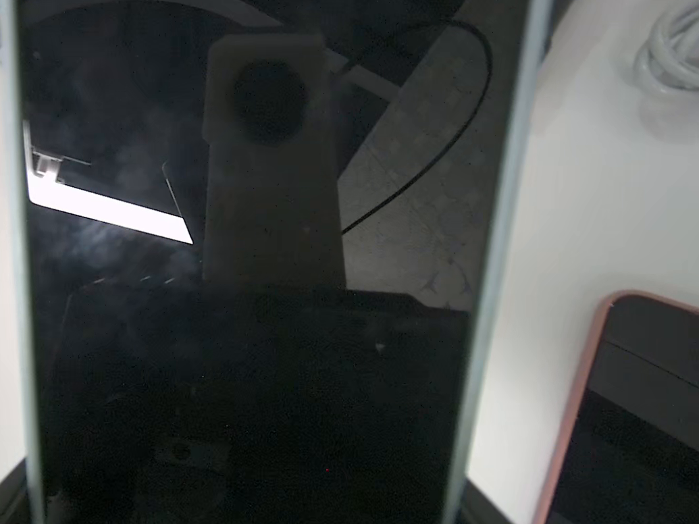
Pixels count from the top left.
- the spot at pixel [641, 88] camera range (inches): 11
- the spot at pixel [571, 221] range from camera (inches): 11
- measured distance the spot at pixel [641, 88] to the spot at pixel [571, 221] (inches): 3
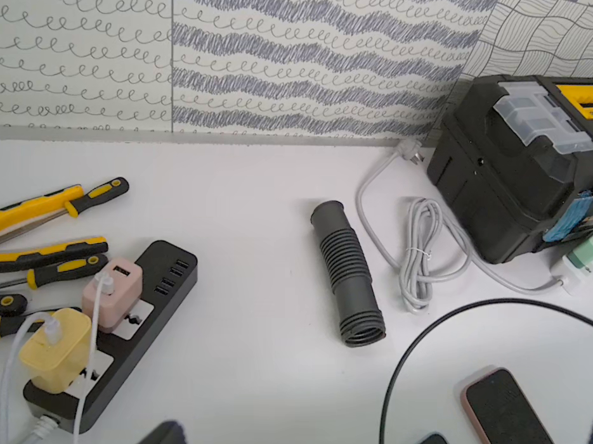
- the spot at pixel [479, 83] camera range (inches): 21
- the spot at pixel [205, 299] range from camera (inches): 19
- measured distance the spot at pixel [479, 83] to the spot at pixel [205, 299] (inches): 17
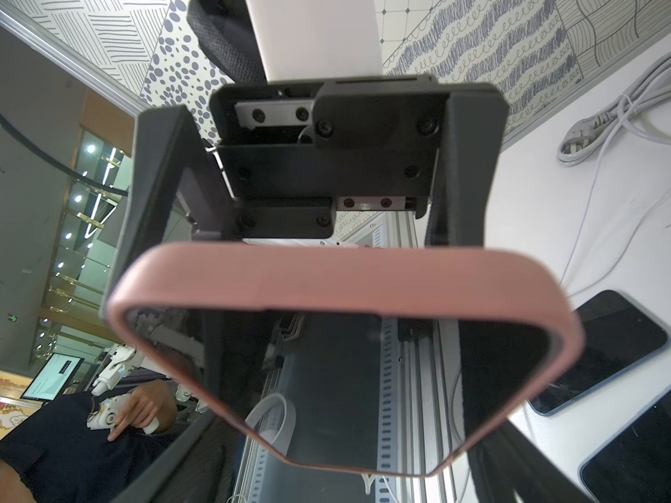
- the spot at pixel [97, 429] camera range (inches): 33
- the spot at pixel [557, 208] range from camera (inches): 16
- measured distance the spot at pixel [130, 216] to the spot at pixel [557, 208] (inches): 20
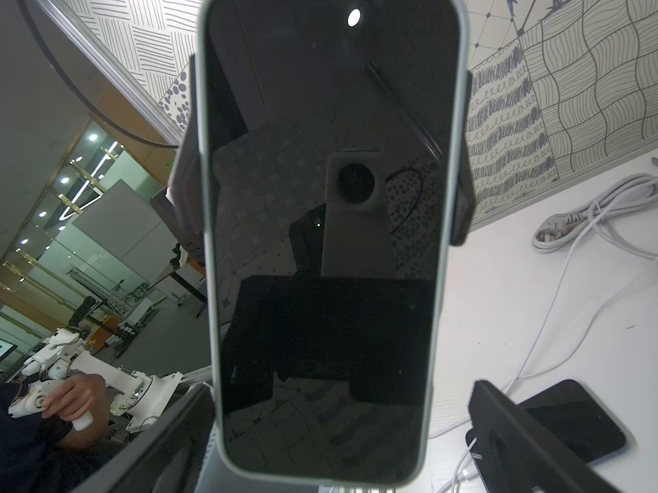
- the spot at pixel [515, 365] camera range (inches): 15
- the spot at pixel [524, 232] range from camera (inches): 20
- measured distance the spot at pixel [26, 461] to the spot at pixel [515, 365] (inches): 43
